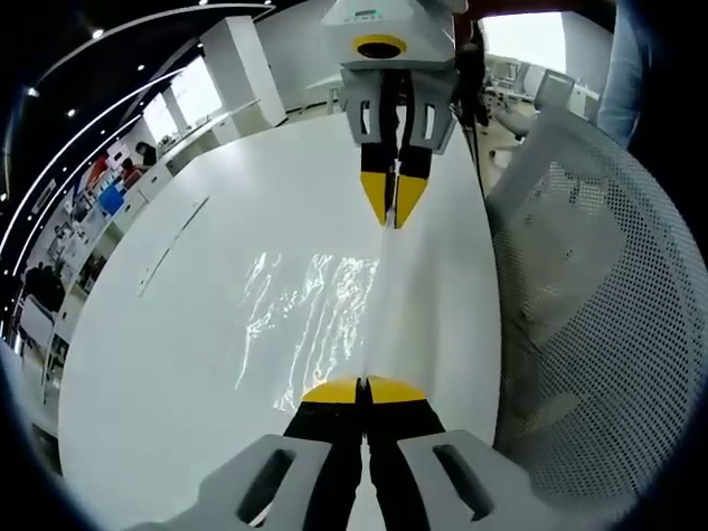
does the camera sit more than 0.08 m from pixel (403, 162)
Yes
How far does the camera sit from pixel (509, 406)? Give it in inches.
About 5.4 in
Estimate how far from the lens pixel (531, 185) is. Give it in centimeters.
About 19.2 cm
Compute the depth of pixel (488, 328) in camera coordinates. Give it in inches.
About 7.0 in
